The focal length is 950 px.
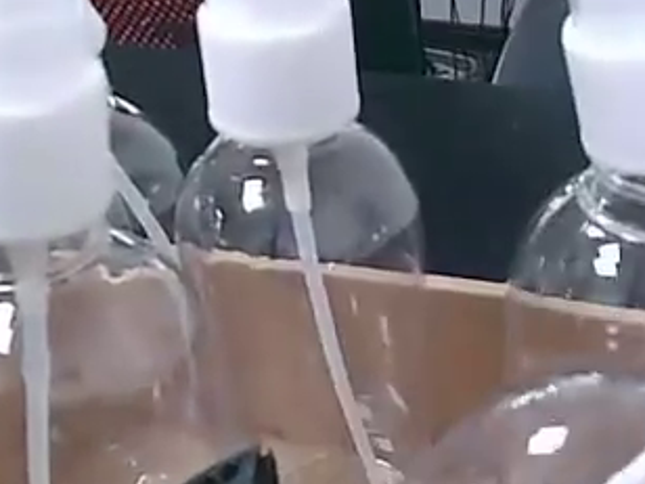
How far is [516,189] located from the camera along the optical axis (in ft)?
0.956

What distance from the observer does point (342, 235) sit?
0.149 meters

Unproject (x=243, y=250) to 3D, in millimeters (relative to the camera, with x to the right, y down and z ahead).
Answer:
(-13, 1, 155)

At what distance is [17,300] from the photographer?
119 mm

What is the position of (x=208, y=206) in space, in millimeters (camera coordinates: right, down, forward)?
(-18, -6, 156)

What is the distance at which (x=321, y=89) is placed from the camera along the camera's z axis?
13.5 centimetres

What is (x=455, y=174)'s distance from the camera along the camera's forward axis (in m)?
0.300

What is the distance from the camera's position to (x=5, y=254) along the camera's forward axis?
116mm

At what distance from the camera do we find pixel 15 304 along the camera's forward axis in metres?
0.119

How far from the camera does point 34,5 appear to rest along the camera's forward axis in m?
0.106

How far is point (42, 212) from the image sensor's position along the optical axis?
0.371ft

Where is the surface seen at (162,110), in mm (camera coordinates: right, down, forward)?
(-57, -47, 350)
